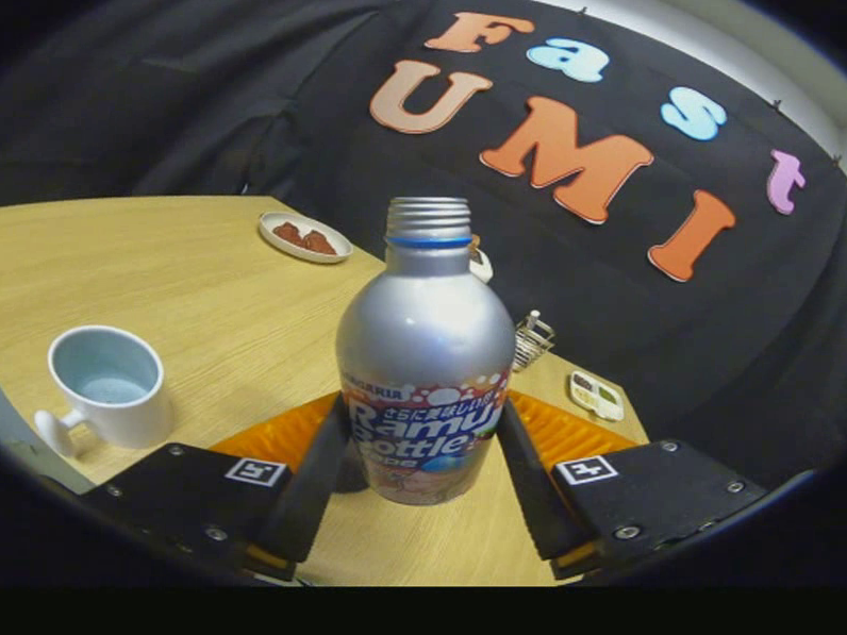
Tell me how far into the scene the plate sits, measured from the camera. Report lengths in centimetres.
about 71.9 cm
What's the grasp width for the bottle? Report lengths in centimetres.
about 6.1 cm
The small tray and the bottle: which one is nearer to the camera?
the bottle
